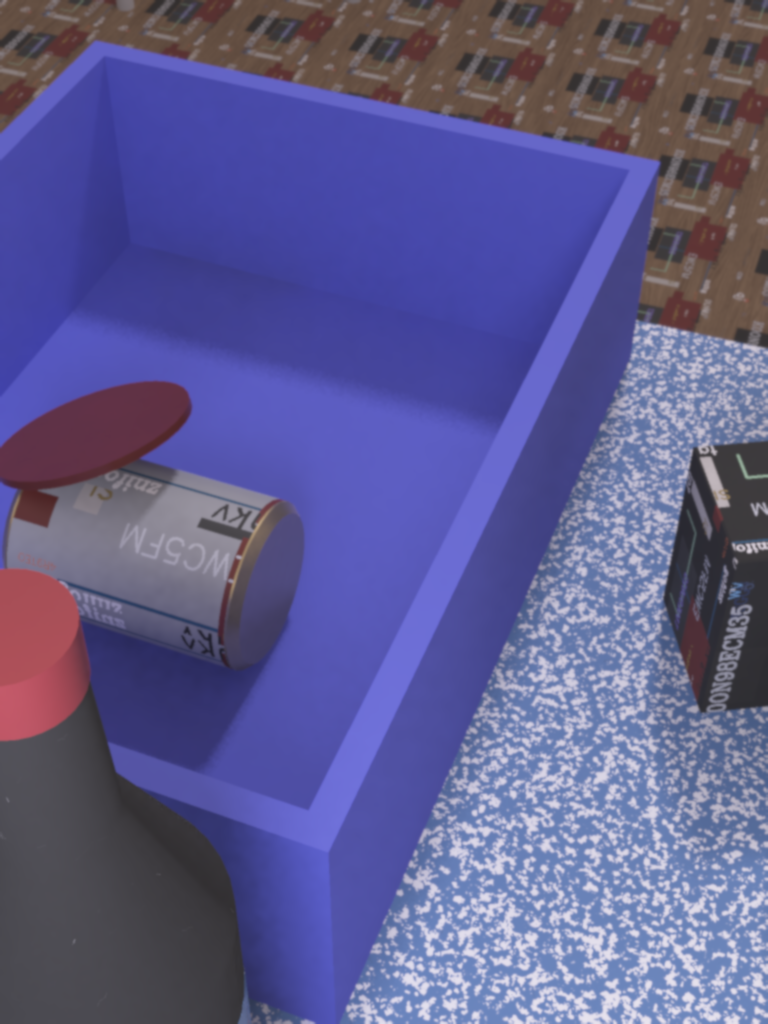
Is the can @ (166, 558) more distant from the camera than 14 inches? Write 1 for yes and 0 for no.

1

Is the coaster @ (93, 435) more distant from the camera than 40 inches? Write 1 for yes and 0 for no.

0

Is the spot at (250, 817) more distant from the camera than 30 inches? Write 1 for yes and 0 for no.

0

Is the spot at (408, 406) more distant from the camera than 80 inches? Write 1 for yes and 0 for no.

0

Is the spot at (15, 576) more distant from the camera than 8 inches? Write 1 for yes and 0 for no.

1

